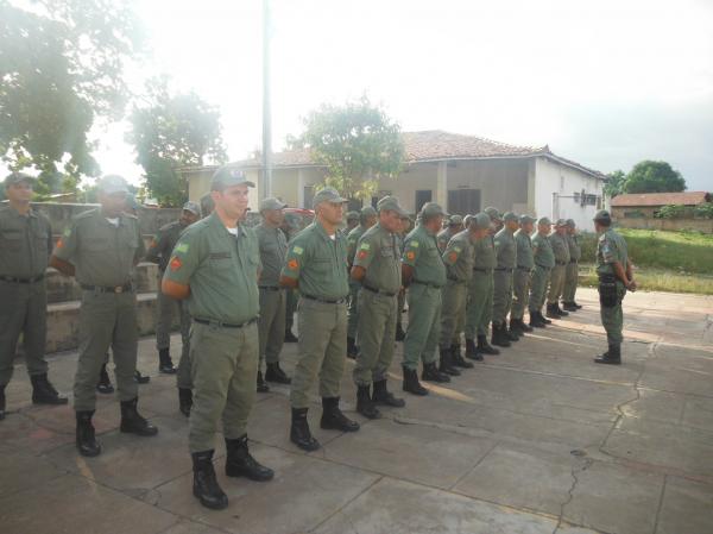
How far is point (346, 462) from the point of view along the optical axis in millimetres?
3730

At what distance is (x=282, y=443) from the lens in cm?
406

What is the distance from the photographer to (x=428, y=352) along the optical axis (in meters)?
5.77

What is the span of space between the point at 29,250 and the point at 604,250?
20.1ft

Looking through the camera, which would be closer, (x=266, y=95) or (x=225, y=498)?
(x=225, y=498)

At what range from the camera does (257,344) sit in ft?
11.0

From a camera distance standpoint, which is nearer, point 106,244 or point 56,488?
point 56,488

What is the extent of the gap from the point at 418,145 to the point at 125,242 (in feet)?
72.4

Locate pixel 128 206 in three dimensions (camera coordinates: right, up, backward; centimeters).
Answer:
(-217, 58, -527)

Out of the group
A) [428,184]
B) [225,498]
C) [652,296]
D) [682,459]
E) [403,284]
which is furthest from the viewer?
[428,184]

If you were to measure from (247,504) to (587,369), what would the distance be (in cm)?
466

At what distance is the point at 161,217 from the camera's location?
992cm

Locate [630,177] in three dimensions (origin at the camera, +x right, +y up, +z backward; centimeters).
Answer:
(3745, 1218, -7575)

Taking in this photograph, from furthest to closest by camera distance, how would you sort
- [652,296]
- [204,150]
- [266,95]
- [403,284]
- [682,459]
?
[204,150]
[652,296]
[266,95]
[403,284]
[682,459]

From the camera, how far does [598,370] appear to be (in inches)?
251

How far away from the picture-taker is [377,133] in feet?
64.6

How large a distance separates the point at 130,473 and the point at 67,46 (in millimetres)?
16346

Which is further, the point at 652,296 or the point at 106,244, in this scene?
the point at 652,296

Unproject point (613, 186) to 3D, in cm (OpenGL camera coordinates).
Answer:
(3654, 1148, -7869)

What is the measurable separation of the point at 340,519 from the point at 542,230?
742cm

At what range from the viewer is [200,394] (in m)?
3.16

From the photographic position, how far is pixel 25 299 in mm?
4707

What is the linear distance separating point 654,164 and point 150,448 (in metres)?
83.0
